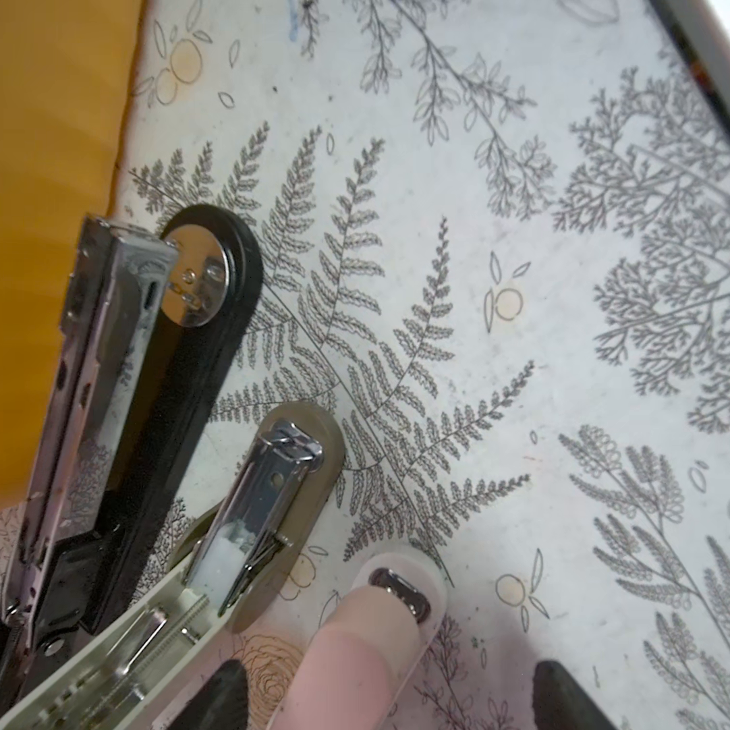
Drawing a vertical line through the small closed pink stapler near <361, 693>, how many of the long black stapler near <185, 392> and the small closed pink stapler near <361, 693> lie strictly to its right in the picture: none or one? Answer: none
From the camera's view, which of the two is not the leftmost: the small closed pink stapler near <361, 693> or the beige stapler near <117, 673>? Answer: the small closed pink stapler
Which direction in the camera image, right or left, would you advise sending the gripper so it ends up nearer the long black stapler near <185, 392>? Answer: left
Is a rightward sweep from the image centre the one that risks meeting the beige stapler near <117, 673>? Answer: no
